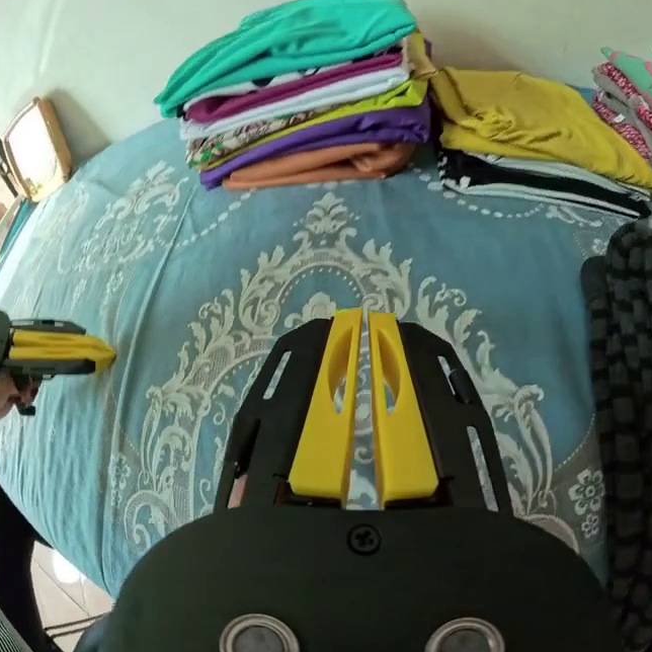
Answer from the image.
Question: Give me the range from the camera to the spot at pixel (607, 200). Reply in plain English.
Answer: Measured from the camera, the spot at pixel (607, 200) is 23.1cm away.

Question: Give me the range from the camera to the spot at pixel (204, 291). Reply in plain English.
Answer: Measured from the camera, the spot at pixel (204, 291) is 31.1cm away.

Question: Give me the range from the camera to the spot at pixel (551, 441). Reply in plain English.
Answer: Measured from the camera, the spot at pixel (551, 441) is 17.1cm away.

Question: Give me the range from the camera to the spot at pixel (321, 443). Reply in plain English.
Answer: Measured from the camera, the spot at pixel (321, 443) is 6.9cm away.

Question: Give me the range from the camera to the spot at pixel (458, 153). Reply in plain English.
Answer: Measured from the camera, the spot at pixel (458, 153) is 27.6cm away.

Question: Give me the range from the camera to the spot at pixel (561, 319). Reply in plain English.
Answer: Measured from the camera, the spot at pixel (561, 319) is 20.8cm away.

